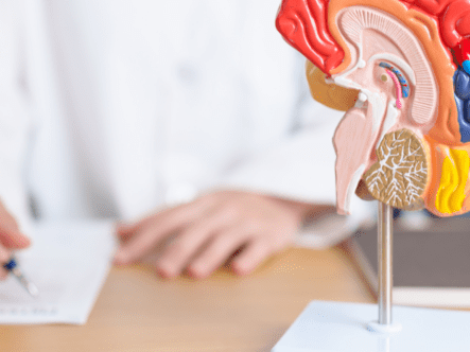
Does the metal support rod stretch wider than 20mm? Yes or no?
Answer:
no
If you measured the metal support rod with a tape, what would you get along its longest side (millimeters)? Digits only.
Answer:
64
